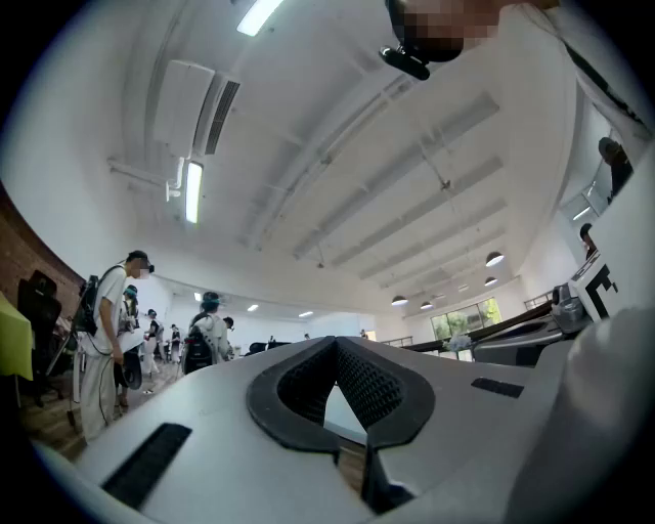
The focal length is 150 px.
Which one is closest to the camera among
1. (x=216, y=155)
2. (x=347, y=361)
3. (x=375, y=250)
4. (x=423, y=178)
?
(x=347, y=361)

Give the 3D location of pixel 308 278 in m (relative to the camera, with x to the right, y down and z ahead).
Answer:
(-0.694, 0.552, 4.439)

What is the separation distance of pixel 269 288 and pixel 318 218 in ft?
6.82

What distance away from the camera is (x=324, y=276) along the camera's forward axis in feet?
15.83

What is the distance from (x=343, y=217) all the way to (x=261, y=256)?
2284mm

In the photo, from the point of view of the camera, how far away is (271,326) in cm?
431.9

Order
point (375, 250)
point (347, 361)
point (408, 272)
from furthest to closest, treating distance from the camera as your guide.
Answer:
point (408, 272) > point (375, 250) > point (347, 361)

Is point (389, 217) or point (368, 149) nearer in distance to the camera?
point (368, 149)

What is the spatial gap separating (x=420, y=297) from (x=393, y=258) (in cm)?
264.2

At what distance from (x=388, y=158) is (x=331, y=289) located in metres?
3.81

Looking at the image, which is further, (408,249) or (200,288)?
(408,249)

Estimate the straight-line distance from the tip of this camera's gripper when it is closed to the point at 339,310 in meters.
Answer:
4.99

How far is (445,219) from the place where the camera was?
3418 millimetres

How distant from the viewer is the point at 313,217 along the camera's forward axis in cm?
327.9

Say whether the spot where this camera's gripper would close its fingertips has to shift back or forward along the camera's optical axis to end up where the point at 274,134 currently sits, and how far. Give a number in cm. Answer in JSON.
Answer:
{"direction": "forward", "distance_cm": 157.0}

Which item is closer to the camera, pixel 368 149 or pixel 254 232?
pixel 368 149

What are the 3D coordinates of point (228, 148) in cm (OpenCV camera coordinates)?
(-148.4, -159.4, 167.8)

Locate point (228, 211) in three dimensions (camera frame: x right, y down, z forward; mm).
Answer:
(-2069, -974, 2672)

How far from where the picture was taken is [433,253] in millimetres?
4491

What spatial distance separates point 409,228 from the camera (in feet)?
12.29

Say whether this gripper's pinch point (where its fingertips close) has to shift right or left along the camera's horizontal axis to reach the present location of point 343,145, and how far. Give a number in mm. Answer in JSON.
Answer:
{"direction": "right", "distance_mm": 146}

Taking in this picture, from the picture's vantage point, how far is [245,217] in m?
2.91

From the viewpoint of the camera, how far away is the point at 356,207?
302.7cm

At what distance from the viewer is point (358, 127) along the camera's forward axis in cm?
166.9

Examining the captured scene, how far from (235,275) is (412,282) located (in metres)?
6.14

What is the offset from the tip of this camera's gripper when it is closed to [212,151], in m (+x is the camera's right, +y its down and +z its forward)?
(-1.347, -1.262, 1.141)

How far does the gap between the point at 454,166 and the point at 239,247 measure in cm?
503.7
